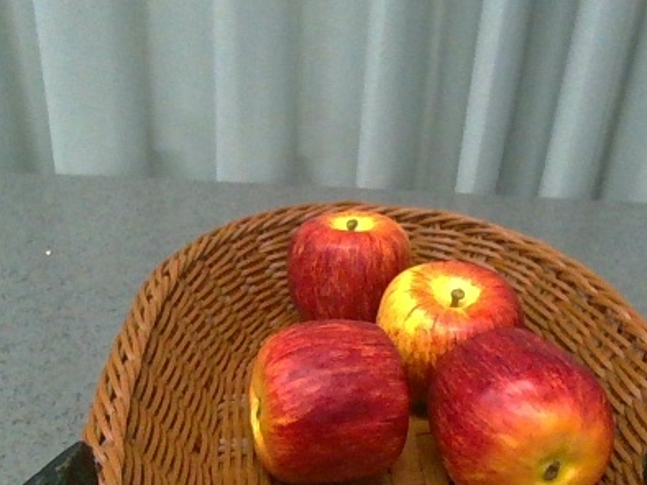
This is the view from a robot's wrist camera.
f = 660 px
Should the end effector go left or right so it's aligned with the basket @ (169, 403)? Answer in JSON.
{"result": "left"}
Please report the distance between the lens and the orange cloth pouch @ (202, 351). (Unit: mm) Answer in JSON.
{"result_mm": null}
